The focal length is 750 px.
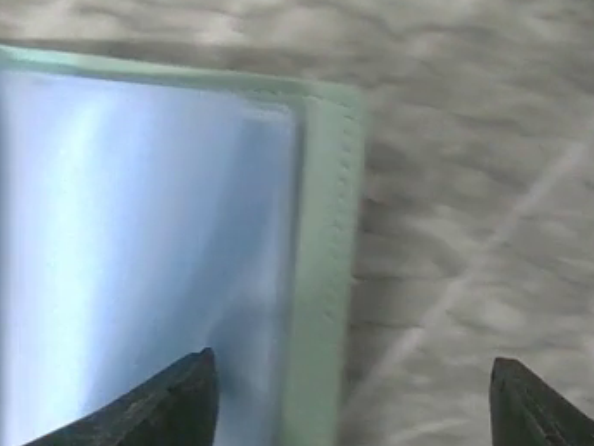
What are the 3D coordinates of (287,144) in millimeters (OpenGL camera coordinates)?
(-1, 15, -151)

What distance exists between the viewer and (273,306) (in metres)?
0.157

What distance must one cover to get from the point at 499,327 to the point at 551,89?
0.054m

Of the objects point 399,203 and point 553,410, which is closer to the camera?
point 553,410

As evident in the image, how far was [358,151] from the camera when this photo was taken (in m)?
0.156

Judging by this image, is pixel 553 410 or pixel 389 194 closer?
pixel 553 410

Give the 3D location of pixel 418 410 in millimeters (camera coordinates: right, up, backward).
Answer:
(29, -44, -171)

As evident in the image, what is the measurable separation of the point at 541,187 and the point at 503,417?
0.193ft

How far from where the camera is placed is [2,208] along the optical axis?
15.7 centimetres

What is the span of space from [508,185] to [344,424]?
0.067m

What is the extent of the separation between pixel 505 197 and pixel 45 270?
0.098 meters

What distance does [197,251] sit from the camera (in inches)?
6.13

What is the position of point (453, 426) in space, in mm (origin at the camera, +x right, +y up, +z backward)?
(37, -48, -171)

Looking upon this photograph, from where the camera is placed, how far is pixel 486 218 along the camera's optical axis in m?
0.164

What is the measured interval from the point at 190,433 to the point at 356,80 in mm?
81

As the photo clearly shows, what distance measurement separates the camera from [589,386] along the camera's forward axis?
0.547ft

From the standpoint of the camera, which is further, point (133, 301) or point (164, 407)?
point (133, 301)

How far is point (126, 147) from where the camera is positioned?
0.154 metres

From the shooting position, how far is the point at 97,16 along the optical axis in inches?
6.52

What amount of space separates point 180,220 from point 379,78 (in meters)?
0.051

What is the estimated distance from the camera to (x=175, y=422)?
0.120m
